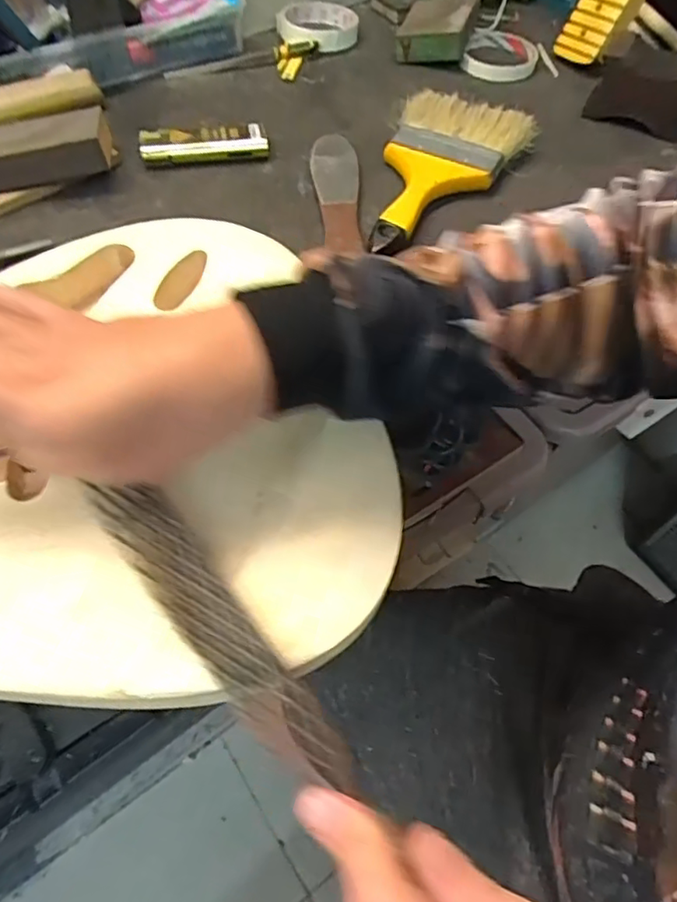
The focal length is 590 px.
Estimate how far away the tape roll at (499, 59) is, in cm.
63.4
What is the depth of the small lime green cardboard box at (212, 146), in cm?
51.3
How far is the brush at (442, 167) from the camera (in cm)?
49.5
